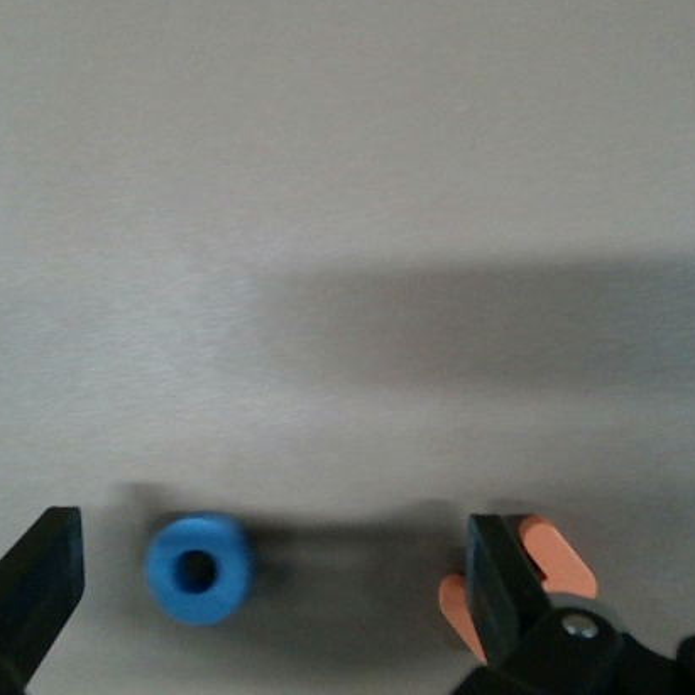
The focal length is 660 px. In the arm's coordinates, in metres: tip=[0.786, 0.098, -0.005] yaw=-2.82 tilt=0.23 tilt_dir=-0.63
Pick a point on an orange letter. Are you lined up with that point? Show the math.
Orange letter: pixel (550, 557)
Going straight down, the gripper lands at: (275, 544)
Gap right in the image: about 0.064 m
Gap up in the image: about 0.002 m
Image right, in the arm's axes = (cos(yaw), sin(yaw)) = (cos(-2.82), sin(-2.82)) = (-0.949, -0.316)
Image up, in the arm's axes = (-sin(yaw), cos(yaw)) = (0.316, -0.949)
Move = gap right * image right + gap up * image up = 0.064 * (-0.949, -0.316) + 0.002 * (0.316, -0.949) = (-0.060, -0.022) m
Goal = tip + move = (0.786, 0.098) + (-0.060, -0.022) = (0.726, 0.076) m
Distance to move = sqrt((-0.060)^2 + (-0.022)^2) = 0.064 m
Lined up (within 0.02 m)? 0.064 >= 0.02, so no
